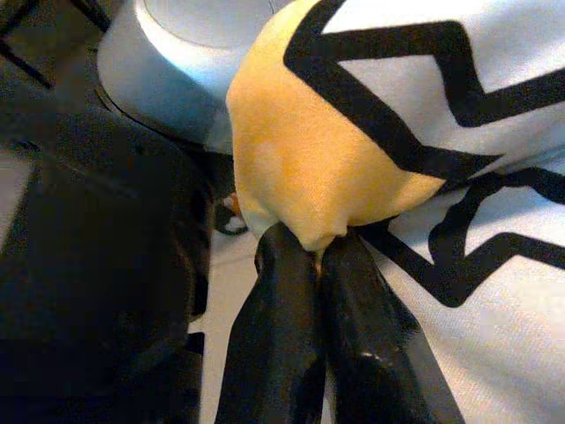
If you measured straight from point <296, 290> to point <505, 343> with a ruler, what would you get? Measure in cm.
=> 4.1 centimetres.
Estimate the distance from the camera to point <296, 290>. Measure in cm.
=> 6.6 centimetres.
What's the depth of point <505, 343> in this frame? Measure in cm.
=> 6.8 centimetres.
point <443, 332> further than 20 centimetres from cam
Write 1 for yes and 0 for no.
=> 0
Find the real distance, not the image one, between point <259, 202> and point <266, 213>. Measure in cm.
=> 0.3 centimetres.
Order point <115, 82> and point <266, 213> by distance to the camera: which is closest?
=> Point <266, 213>.
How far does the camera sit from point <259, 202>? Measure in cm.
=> 8.4 centimetres.
